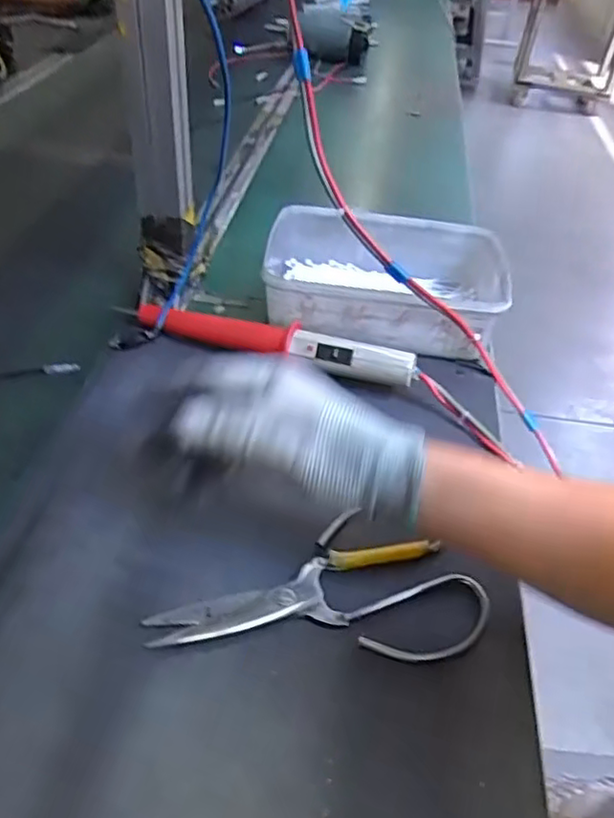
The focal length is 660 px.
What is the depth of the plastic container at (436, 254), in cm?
63.0
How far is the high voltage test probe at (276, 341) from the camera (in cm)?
56.3
